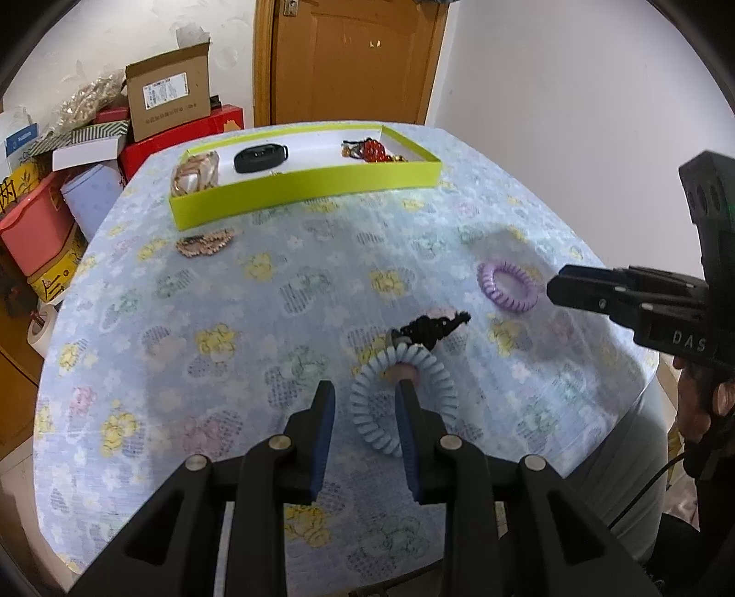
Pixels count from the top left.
<question>Find the depth of the spot at (421, 468). (in centimetres) Answer in JSON.</question>
<answer>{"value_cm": 7.0}</answer>
<question>Relative to the camera, is the spot at (506, 441) farther off than the spot at (304, 491)? Answer in JSON.</question>
<answer>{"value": true}</answer>
<question>Is the spot at (261, 102) located more distant from the camera compared to the spot at (526, 259)? Answer in JSON.</question>
<answer>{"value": true}</answer>
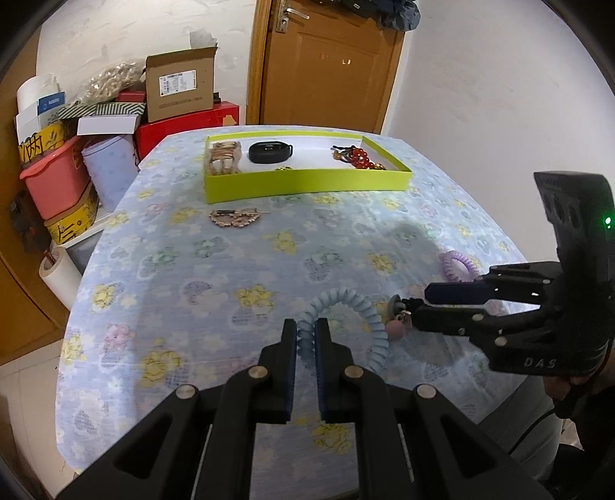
<question>Find the depth of the spot at (256, 307). (in centimetres) Answer in JSON.</question>
<answer>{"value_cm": 16.3}</answer>
<question>Relative to the camera, is the spot at (215, 69) farther off than the spot at (441, 181)? Answer in JSON.</question>
<answer>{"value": true}</answer>
<question>Is the spot at (319, 149) located more distant from the camera compared to the spot at (427, 310)? Answer in JSON.</question>
<answer>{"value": true}</answer>
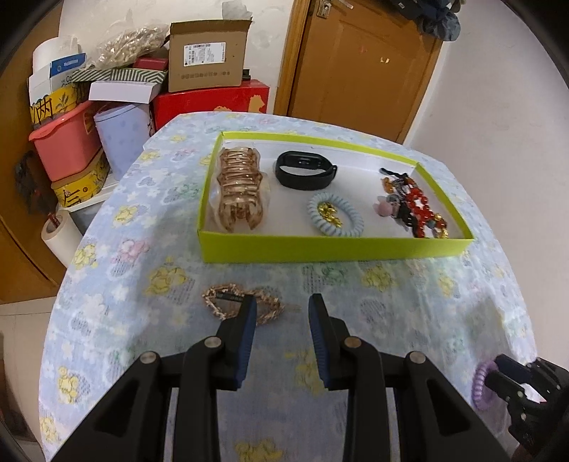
<question>Find the depth of the spot at (432, 306). (in centimetres) Answer in JSON.</question>
<answer>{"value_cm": 15.3}</answer>
<question>Relative to the camera, is the spot at (152, 190) farther off than the spot at (406, 81)? Answer in JSON.</question>
<answer>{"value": false}</answer>
<question>Is the spot at (283, 376) located more distant from the camera compared to the spot at (138, 261)? Answer in JSON.</question>
<answer>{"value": false}</answer>
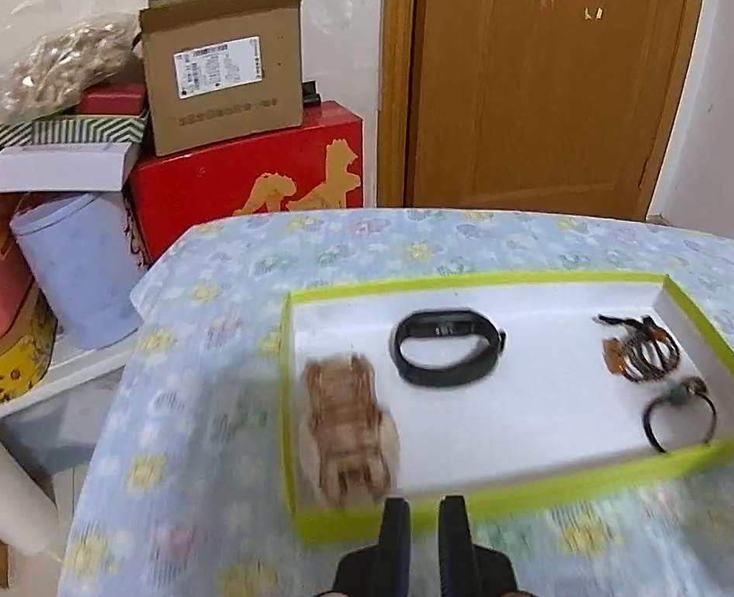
<question>Find the depth of the spot at (676, 39). (in centimetres) Answer in JSON.</question>
<answer>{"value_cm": 98.3}</answer>
<question>Relative to the camera, is the spot at (124, 120) farther off than the spot at (725, 385)? Answer in JSON.</question>
<answer>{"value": true}</answer>
<question>Is the spot at (22, 398) located more distant from the camera compared to the spot at (596, 339)? Answer in JSON.</question>
<answer>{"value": true}</answer>
